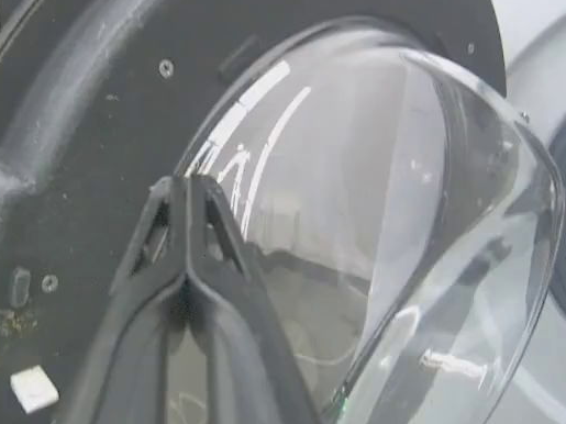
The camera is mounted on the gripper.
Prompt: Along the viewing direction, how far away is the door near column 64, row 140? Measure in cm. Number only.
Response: 20.3

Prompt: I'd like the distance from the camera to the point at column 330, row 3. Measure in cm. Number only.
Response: 28.1

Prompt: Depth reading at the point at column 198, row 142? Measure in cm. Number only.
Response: 24.6

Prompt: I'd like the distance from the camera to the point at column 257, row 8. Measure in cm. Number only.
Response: 24.9

